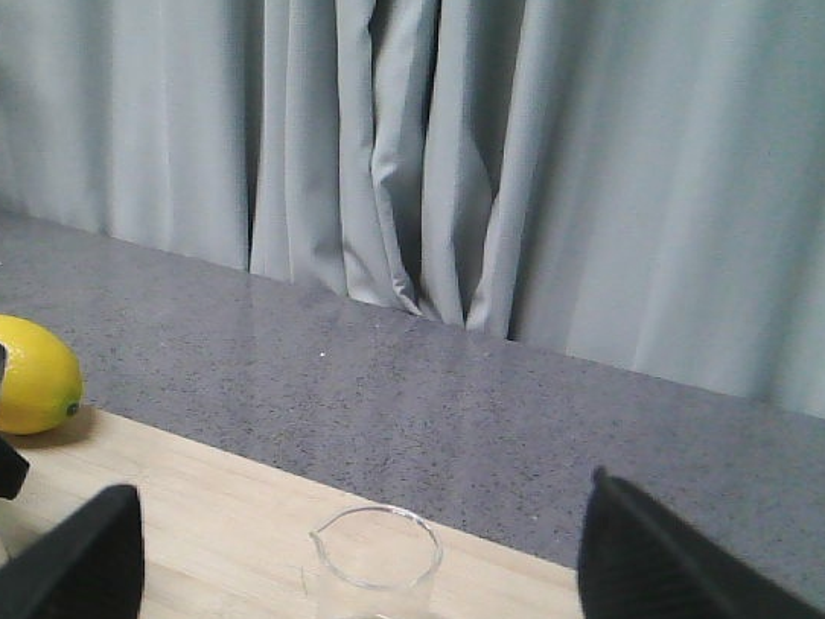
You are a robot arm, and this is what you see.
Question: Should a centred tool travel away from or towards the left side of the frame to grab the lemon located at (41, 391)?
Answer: towards

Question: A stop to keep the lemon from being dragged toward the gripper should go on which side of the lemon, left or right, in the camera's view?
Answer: right

